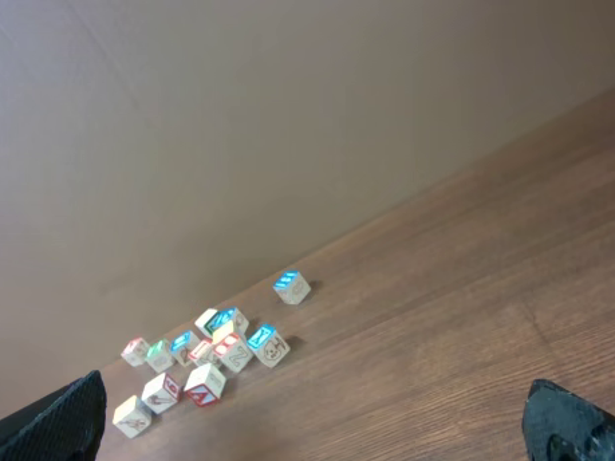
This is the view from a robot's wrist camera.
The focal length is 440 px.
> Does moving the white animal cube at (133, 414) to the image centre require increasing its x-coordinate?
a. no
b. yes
b. yes
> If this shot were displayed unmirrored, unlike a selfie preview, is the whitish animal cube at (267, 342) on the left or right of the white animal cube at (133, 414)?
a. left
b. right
b. right
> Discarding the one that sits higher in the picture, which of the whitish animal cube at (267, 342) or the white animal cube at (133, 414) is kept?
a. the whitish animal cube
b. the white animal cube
b. the white animal cube
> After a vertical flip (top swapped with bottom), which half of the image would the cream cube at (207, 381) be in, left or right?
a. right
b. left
b. left
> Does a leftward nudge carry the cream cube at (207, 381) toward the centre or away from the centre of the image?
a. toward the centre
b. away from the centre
b. away from the centre
